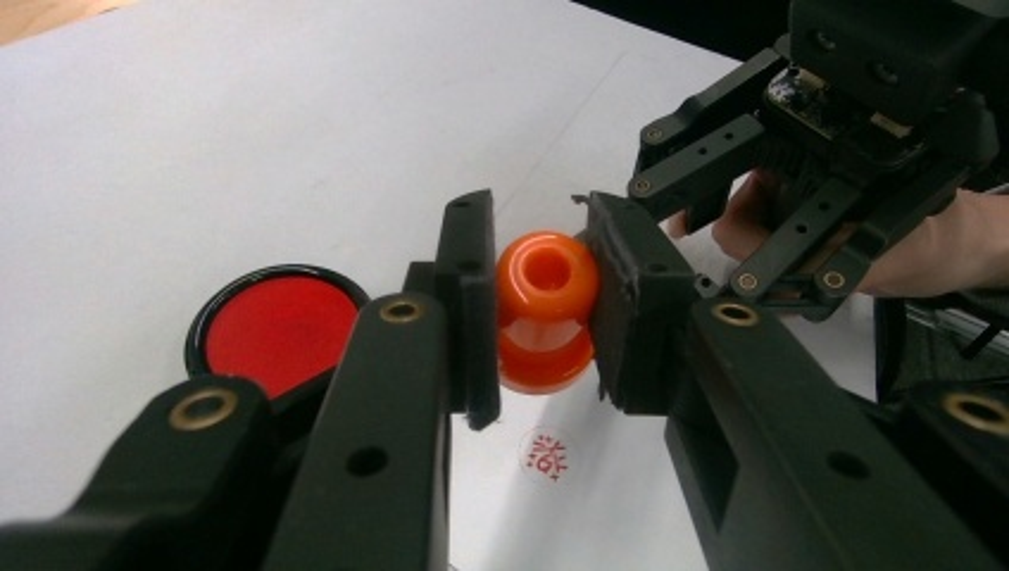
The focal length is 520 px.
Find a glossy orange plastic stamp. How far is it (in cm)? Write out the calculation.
Pixel: (548, 277)
Edges: (548, 231), (548, 391)
Apparent span = 391 − 231 = 160 px
Physical span ≈ 3.2 cm
Distance from the camera = focal length × physical span ÷ apparent span = 520 × 3.2 ÷ 160 = 10.4 cm
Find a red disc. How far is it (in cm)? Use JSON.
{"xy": [279, 334], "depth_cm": 19.3}
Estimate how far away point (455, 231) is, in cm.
9.1
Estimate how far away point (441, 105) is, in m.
0.33
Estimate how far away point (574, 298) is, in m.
0.10
